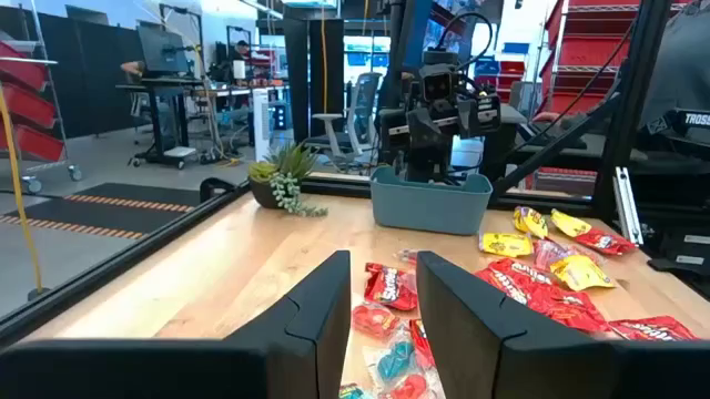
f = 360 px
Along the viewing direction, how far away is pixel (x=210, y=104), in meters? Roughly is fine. 4.4 m.
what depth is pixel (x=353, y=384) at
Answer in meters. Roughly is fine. 0.3 m.
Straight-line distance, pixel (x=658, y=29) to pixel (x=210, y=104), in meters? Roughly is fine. 4.5 m.
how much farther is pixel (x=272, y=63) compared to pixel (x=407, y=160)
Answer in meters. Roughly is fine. 4.3 m.
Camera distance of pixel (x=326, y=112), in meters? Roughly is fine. 3.3 m.
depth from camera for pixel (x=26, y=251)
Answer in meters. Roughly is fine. 2.2 m.
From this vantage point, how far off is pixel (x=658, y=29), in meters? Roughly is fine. 0.6 m.
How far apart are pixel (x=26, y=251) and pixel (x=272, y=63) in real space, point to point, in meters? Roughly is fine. 3.7 m.
